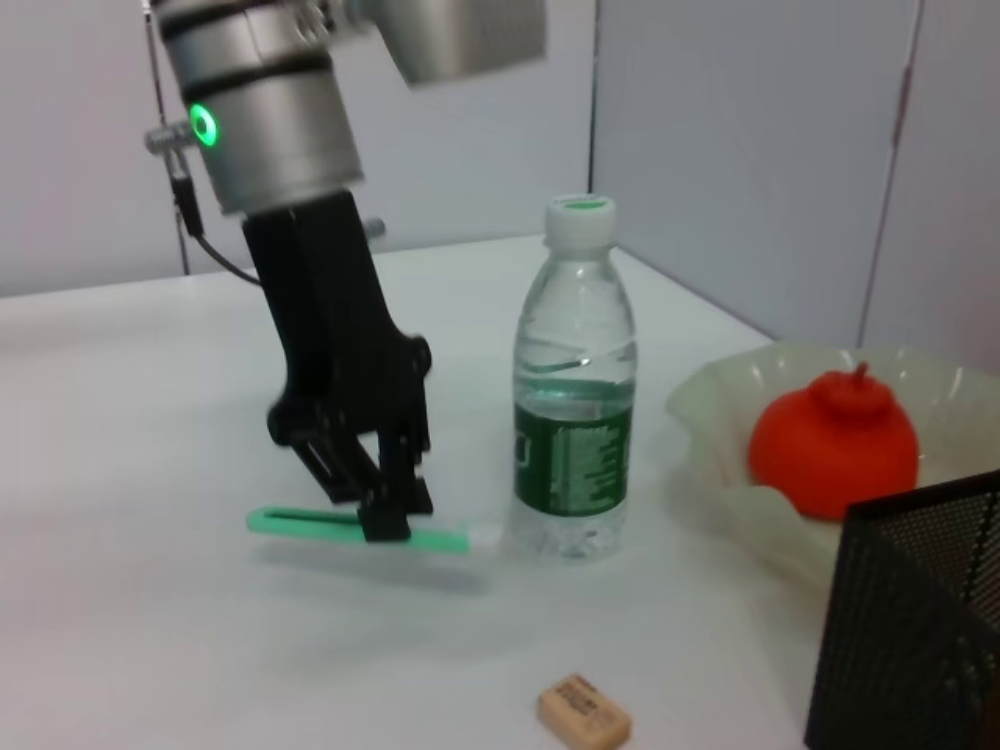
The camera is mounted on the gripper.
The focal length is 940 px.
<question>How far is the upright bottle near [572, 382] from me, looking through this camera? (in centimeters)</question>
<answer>about 43.5 centimeters</answer>
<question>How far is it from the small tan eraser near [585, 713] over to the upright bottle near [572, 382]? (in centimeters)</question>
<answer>about 14.4 centimeters</answer>
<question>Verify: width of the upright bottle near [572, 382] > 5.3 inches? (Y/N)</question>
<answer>N</answer>
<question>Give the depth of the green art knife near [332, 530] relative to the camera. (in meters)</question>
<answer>about 0.433 meters</answer>
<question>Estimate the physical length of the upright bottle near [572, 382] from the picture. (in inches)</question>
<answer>about 7.1 inches</answer>
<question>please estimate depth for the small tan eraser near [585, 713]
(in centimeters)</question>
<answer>about 37.0 centimeters</answer>
